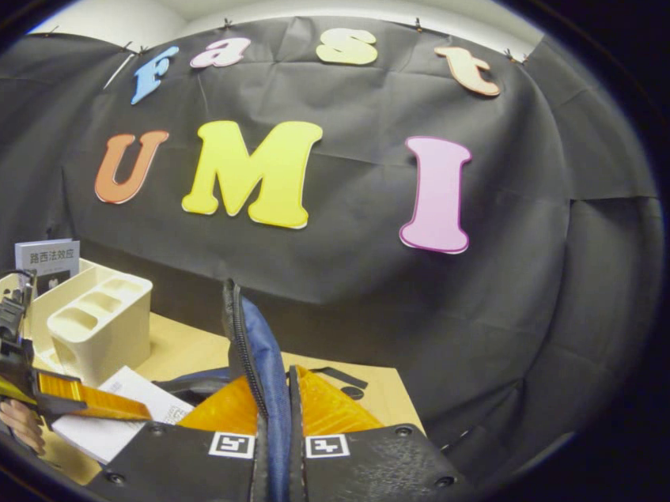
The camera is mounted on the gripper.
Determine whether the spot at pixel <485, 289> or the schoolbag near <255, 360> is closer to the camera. That's the schoolbag near <255, 360>.
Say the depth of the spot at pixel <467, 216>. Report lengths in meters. Looks like 0.519 meters.
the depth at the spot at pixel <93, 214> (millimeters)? Roughly 619 millimeters.
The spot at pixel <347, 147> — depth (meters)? 0.571 meters, roughly.
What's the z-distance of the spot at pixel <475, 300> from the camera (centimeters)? Estimated at 53.2 centimeters.
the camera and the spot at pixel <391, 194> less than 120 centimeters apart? yes
